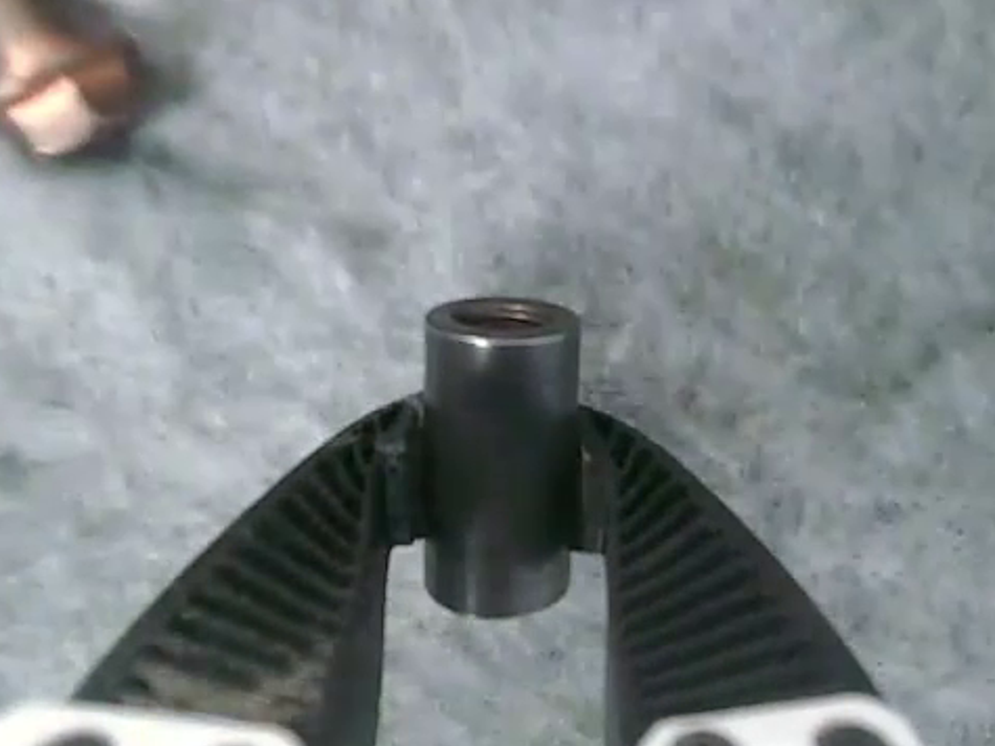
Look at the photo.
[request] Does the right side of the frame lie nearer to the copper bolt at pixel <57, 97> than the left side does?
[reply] no
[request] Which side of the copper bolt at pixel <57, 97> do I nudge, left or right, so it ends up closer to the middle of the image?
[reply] left
